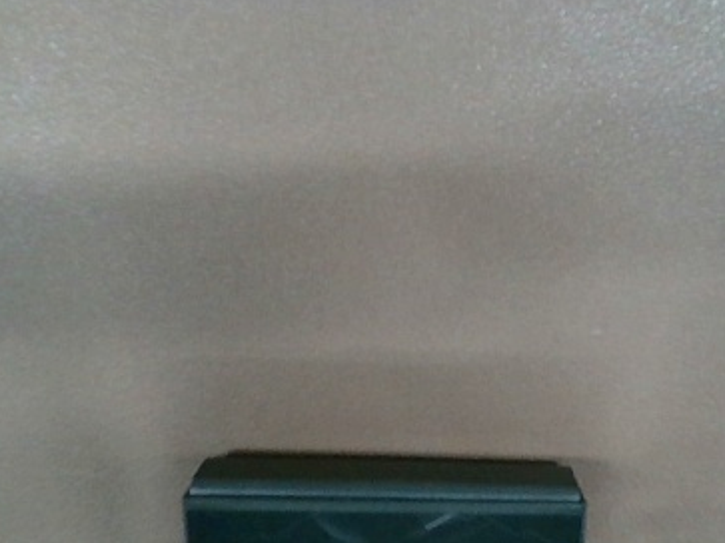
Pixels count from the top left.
### Can you measure pixel (x=246, y=466) to pixel (x=384, y=304)? Report lengths in mm. Number only.
39

### Depth of pixel (x=514, y=306) from the viewer? Report lengths in mm. Number only.
141

### Determine whether pixel (x=596, y=172) is located at a distance greater than 85 mm from the camera. Reply YES or NO.
YES

### How distant is pixel (x=310, y=0) from pixel (x=596, y=172)? Report lengths in mm. Number only.
58

### Estimate the camera's range to pixel (x=312, y=78). Report lengths in mm. Number only.
138

### From the camera, how far is pixel (x=246, y=466)? Report lengths in mm. Number only.
144

